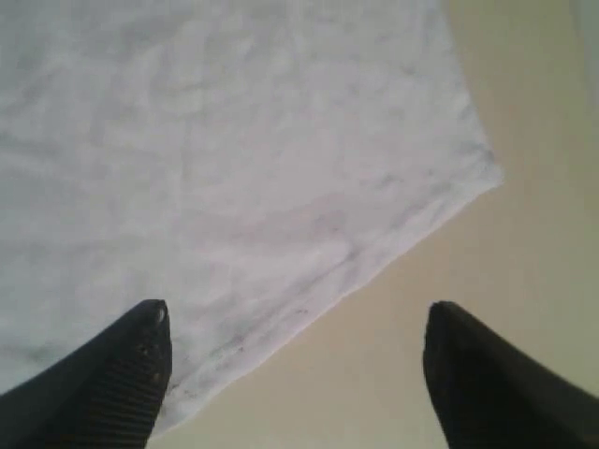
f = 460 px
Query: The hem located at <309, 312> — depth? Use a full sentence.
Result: Looking through the camera, the hem located at <309, 312> is about 27.8 centimeters away.
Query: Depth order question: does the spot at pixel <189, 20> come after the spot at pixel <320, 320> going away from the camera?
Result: No.
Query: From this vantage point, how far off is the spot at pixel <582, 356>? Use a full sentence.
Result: From the viewpoint of this photo, the spot at pixel <582, 356> is 40.2 centimeters away.
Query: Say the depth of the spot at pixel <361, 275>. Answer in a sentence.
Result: The distance from the camera to the spot at pixel <361, 275> comes out to 29.4 centimeters.
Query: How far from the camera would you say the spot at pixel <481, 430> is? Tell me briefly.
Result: The spot at pixel <481, 430> sits 9.0 centimeters from the camera.
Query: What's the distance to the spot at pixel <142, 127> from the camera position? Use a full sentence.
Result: The camera sees the spot at pixel <142, 127> at a depth of 23.1 centimeters.
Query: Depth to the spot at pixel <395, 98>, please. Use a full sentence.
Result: Along the camera's viewing axis, the spot at pixel <395, 98> is 30.0 centimeters out.
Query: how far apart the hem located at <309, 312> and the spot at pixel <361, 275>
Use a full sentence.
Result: The hem located at <309, 312> and the spot at pixel <361, 275> sit about 4.2 centimeters from each other.
